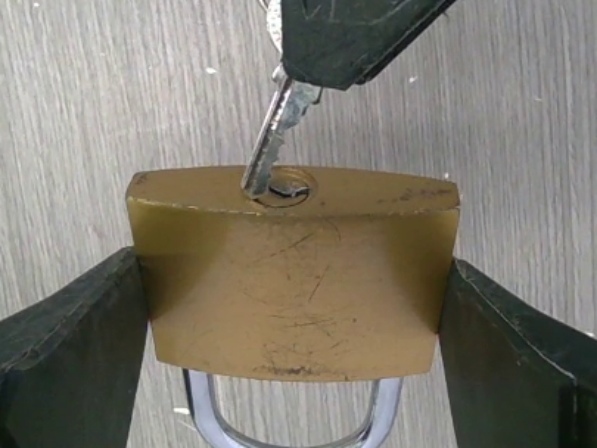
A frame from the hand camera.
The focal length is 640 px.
> Find the depth of the brass padlock. Answer in inches.
5.1
> What's the actual width across the brass padlock? Answer in inches.
2.6
